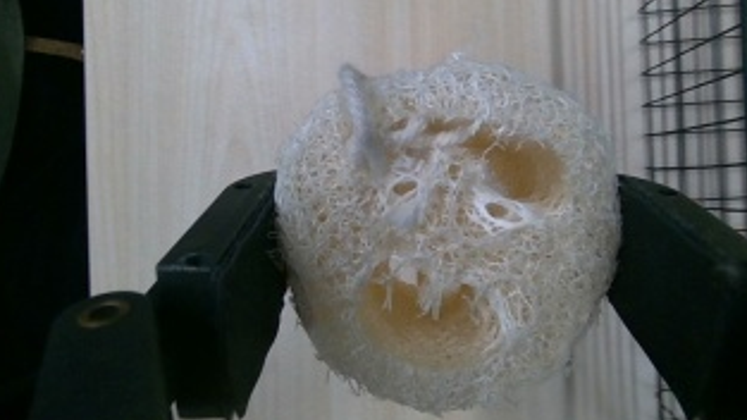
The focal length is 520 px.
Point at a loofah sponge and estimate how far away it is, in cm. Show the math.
Pixel: (449, 220)
Edge pixels: (433, 70), (469, 407)
Apparent size = sqrt((469 - 433)**2 + (407 - 70)**2) = 339 px
Physical size ~ 4.8 cm
Distance from the camera = focal length * physical size / apparent size = 520 * 4.8 / 339 = 7.4 cm
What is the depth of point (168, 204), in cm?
23.0
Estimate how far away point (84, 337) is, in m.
0.06
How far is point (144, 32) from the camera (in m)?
0.23
